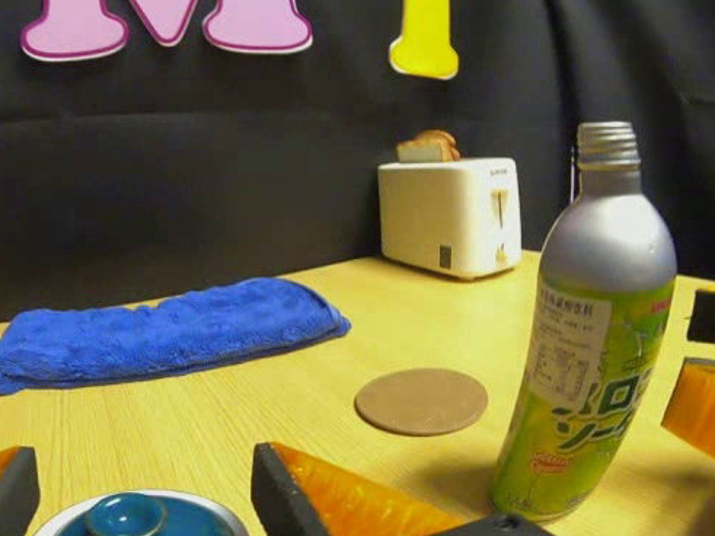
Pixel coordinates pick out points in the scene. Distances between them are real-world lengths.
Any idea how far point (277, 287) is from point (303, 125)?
About 25.1 cm

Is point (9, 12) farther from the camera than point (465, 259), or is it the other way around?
Point (465, 259)

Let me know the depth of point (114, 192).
About 47.8 cm

